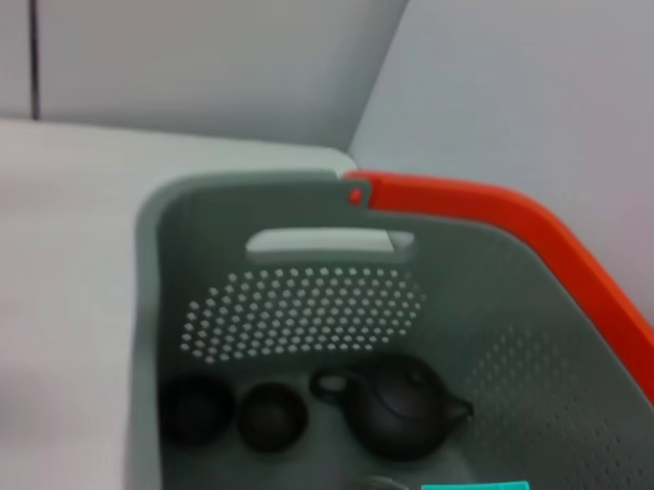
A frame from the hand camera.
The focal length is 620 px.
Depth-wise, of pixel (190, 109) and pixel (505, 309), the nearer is pixel (505, 309).
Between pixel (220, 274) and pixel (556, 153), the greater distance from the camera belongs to pixel (556, 153).
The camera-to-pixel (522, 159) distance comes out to 47 centimetres.
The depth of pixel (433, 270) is 41 centimetres.
